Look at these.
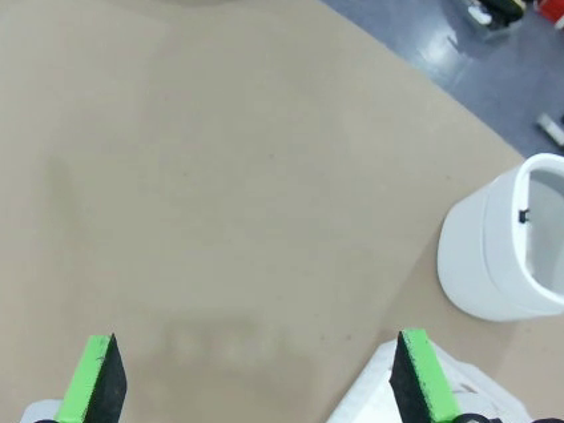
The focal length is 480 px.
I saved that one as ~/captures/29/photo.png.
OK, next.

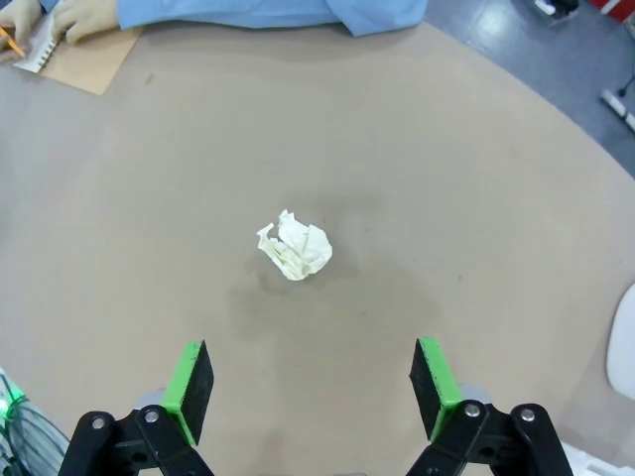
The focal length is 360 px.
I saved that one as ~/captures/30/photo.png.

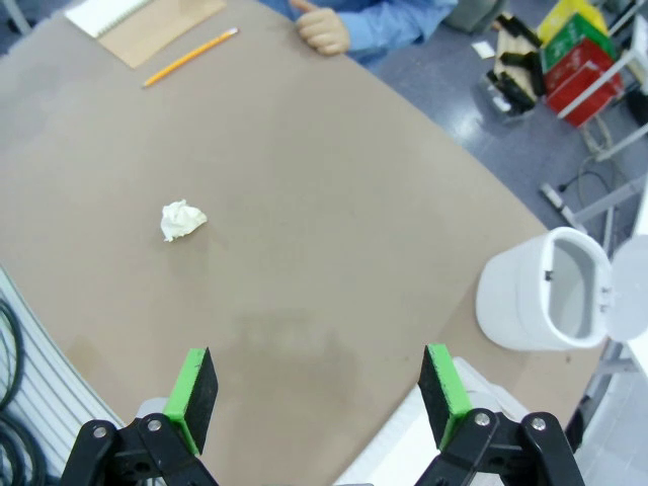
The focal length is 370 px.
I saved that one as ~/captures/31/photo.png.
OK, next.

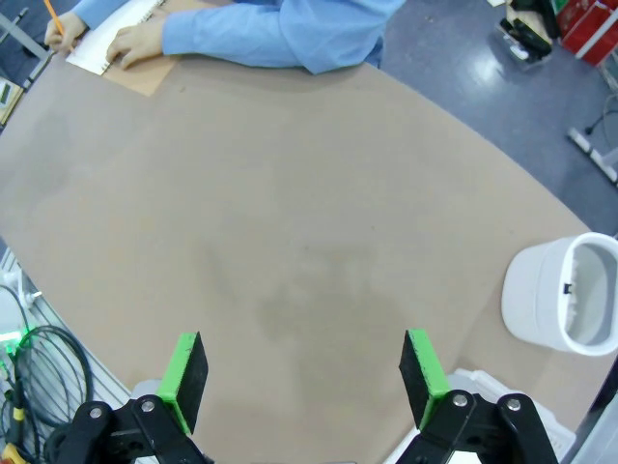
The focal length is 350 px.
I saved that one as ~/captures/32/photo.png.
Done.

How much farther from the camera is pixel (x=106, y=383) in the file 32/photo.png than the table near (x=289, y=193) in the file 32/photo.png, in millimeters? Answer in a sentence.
Measured from the camera, pixel (x=106, y=383) in the file 32/photo.png sits behind the table near (x=289, y=193) in the file 32/photo.png by 118 mm.
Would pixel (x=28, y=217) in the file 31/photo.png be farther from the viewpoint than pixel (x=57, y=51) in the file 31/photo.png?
No
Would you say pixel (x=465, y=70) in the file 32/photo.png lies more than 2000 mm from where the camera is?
No
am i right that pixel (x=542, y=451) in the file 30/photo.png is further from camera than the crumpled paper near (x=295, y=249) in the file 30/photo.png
No
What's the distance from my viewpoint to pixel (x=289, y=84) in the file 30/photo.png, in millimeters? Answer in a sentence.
The camera sees pixel (x=289, y=84) in the file 30/photo.png at a depth of 308 mm.
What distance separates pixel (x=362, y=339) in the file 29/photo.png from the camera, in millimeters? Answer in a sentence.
Pixel (x=362, y=339) in the file 29/photo.png appears at a camera distance of 454 mm.
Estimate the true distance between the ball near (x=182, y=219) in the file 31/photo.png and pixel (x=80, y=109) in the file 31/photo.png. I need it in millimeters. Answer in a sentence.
The direct distance between the ball near (x=182, y=219) in the file 31/photo.png and pixel (x=80, y=109) in the file 31/photo.png works out to 281 mm.
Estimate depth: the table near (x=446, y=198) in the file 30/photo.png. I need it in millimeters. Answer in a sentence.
The table near (x=446, y=198) in the file 30/photo.png lies at roughly 298 mm from the camera.
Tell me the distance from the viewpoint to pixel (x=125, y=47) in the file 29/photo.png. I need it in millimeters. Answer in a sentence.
As far as I can tell, pixel (x=125, y=47) in the file 29/photo.png is 497 mm from the camera.
